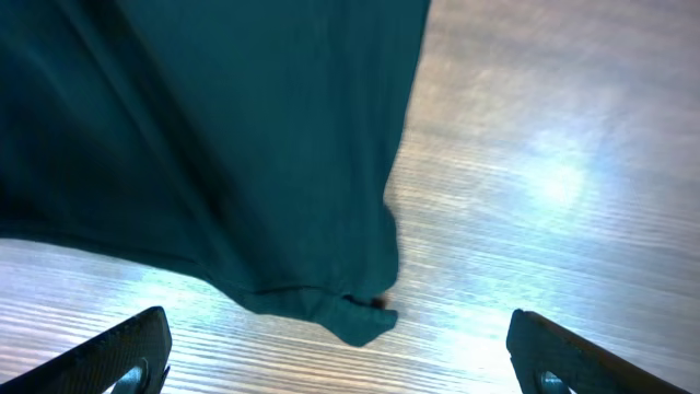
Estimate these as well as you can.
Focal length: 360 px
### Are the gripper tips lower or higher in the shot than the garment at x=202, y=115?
lower

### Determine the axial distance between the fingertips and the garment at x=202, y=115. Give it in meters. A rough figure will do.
0.16 m

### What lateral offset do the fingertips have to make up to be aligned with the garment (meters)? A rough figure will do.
left: 0.10 m

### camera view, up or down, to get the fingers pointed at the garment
up

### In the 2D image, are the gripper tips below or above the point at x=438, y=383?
above

